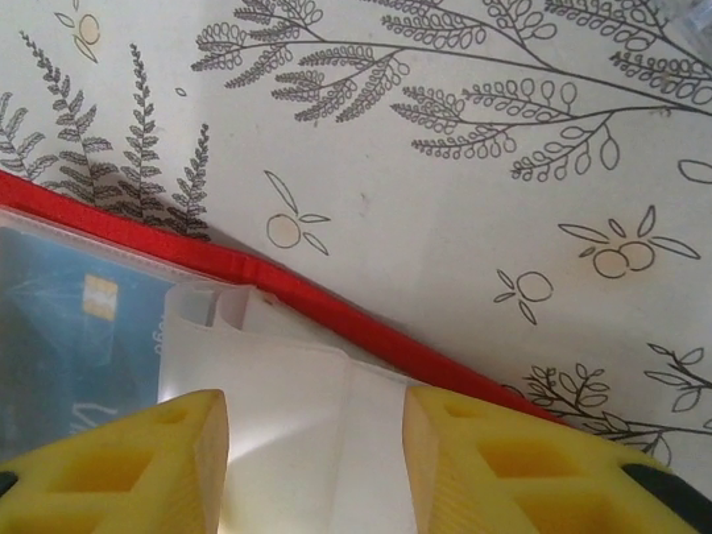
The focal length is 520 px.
What's the remaining forward stroke to the blue credit card (inches)?
Answer: 1.5
I need to center on the blue credit card. Shift left or right?
Answer: left
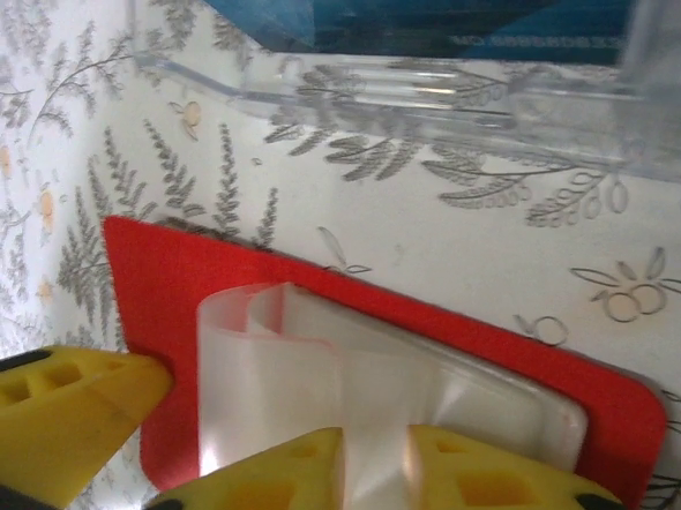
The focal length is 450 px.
What's the remaining forward stroke to the blue credit card seen at (562, 31) (inches)?
Answer: 0.2
I need to center on the blue credit card seen at (562, 31). Shift left or right?
Answer: right
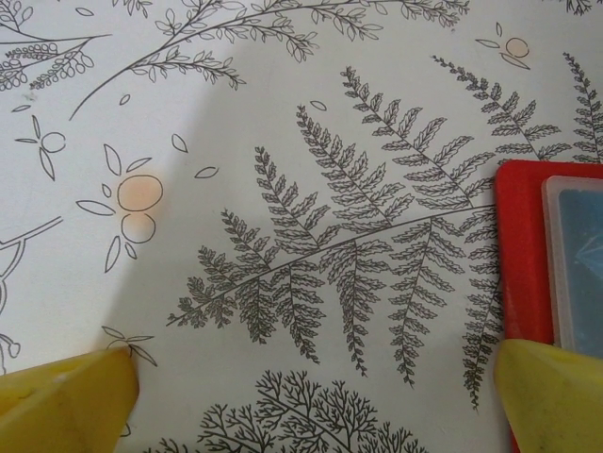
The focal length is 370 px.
What's the remaining forward stroke to the blue credit card (inches)?
Answer: 0.8
I need to center on the blue credit card. Shift left or right?
Answer: right
